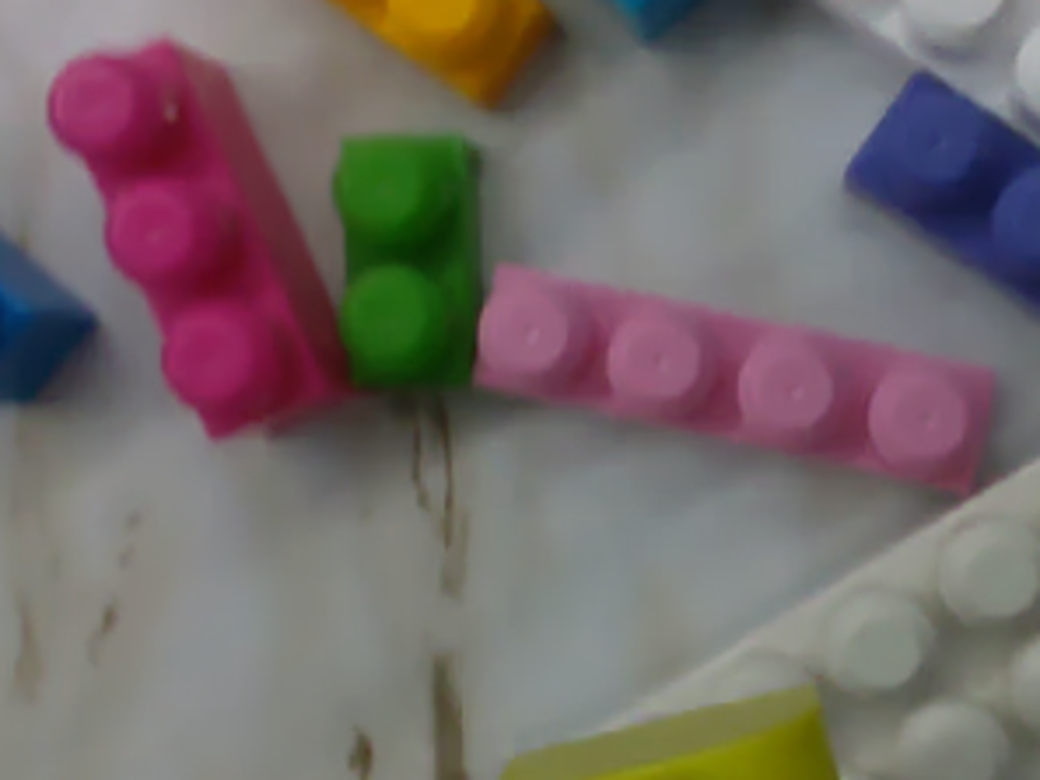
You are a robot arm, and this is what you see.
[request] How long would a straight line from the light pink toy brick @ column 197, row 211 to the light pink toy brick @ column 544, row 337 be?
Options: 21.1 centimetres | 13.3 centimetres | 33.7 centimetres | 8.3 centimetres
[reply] 8.3 centimetres
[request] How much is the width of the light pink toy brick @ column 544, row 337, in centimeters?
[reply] 3.0 centimetres
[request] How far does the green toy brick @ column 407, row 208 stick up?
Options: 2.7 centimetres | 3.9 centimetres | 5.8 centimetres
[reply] 3.9 centimetres
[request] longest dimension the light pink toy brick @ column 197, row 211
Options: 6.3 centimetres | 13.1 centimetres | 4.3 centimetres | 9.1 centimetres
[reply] 9.1 centimetres
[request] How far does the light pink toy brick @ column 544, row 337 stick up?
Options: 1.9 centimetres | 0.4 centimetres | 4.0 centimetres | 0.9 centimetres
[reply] 4.0 centimetres
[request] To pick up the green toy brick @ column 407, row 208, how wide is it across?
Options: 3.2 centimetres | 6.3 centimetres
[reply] 3.2 centimetres
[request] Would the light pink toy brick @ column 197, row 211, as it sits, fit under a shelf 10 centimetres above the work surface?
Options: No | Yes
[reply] Yes
